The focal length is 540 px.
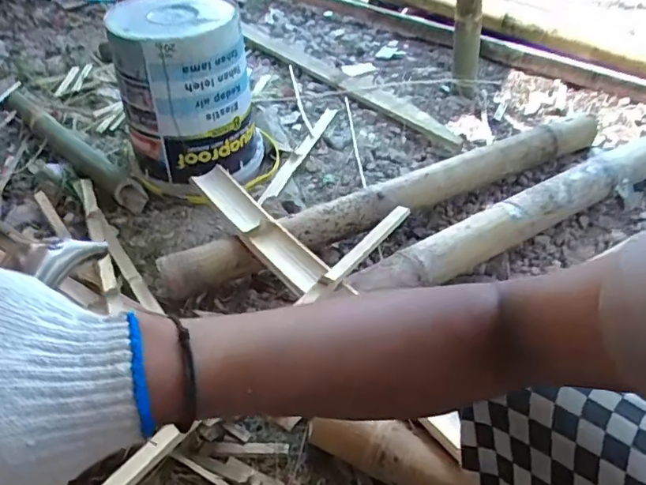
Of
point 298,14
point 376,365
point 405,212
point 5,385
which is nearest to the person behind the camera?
point 5,385

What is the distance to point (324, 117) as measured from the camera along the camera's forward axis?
1384 mm

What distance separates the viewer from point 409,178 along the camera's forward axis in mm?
1083

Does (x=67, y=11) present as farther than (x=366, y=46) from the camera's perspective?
Yes

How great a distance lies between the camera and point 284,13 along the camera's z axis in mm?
1760

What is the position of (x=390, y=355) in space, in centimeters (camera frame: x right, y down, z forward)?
(3.9, 6.6, 31.6)

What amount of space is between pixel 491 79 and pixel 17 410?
1.435 m

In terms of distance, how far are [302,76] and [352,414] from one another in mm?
1294

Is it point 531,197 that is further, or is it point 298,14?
point 298,14

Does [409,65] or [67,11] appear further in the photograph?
[67,11]

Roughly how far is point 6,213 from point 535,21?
154.3 centimetres

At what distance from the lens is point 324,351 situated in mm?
301

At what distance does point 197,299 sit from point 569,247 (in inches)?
28.23

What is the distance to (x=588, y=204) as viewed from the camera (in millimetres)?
1073

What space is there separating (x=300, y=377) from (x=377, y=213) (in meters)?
0.778

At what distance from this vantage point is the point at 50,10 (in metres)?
1.991

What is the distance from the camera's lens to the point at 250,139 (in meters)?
1.191

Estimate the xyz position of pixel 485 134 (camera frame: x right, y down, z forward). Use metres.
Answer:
(0.395, -0.262, 1.318)

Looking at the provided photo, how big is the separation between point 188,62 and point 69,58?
38.48 inches

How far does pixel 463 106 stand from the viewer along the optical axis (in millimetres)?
1397

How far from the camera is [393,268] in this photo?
0.902m

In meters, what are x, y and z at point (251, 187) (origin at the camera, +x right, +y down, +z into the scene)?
(-0.162, -0.124, 1.226)

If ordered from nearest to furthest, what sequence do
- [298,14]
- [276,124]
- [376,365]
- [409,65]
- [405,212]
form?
[376,365] → [405,212] → [276,124] → [409,65] → [298,14]
